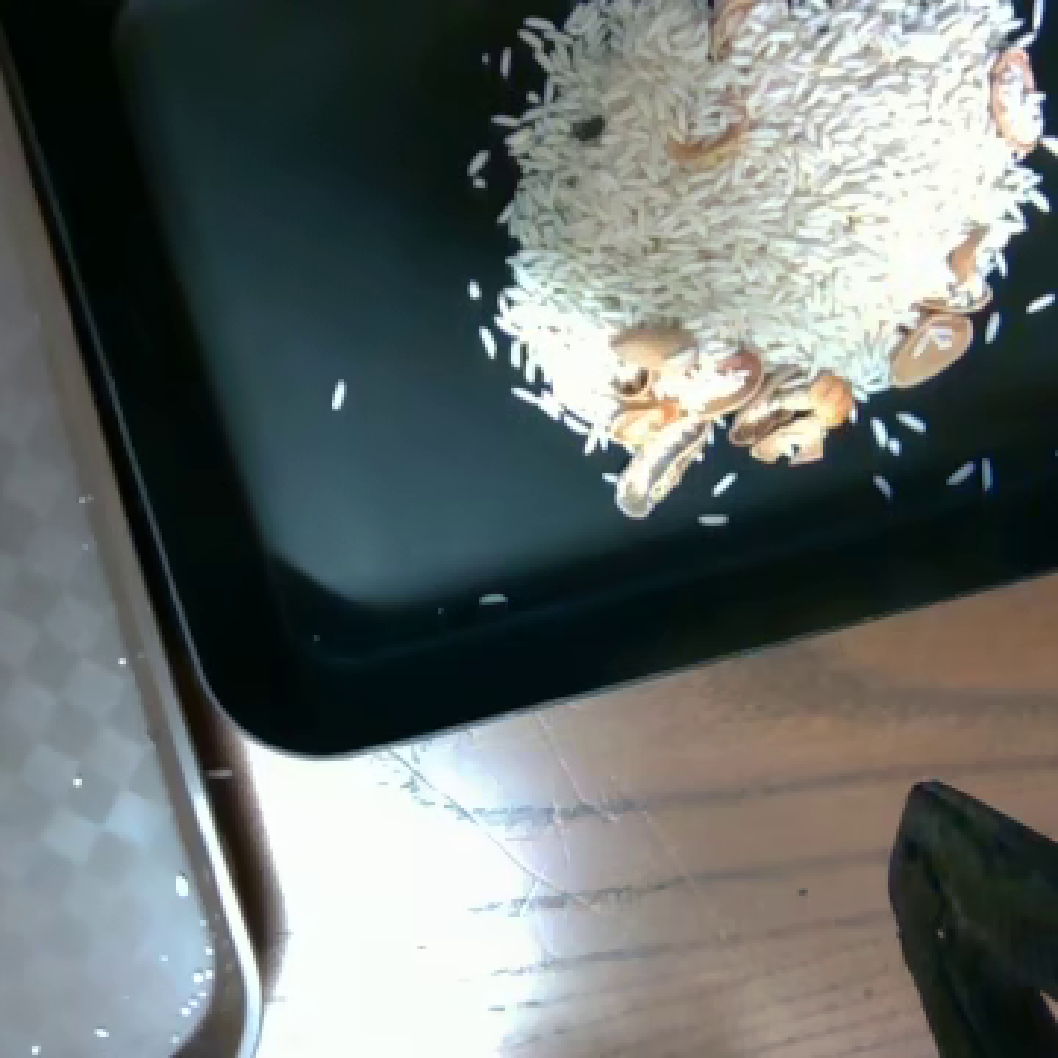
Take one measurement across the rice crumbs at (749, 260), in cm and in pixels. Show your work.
Real size ≈ 11.0 cm
Endpoints: (509, 260), (1003, 260)
Apparent size = 1003 - 509 = 494 px
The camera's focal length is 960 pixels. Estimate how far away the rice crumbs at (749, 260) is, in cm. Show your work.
Depth = focal length × real size / apparent size = 960 × 11.0 / 494 = 21.4 cm
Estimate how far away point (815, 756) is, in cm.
23.2
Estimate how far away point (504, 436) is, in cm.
22.5
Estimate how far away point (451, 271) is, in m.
0.221
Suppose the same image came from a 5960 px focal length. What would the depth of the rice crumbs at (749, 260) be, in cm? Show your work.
Depth = focal length × real size / apparent size = 5960 × 11.0 / 494 = 132.7 cm
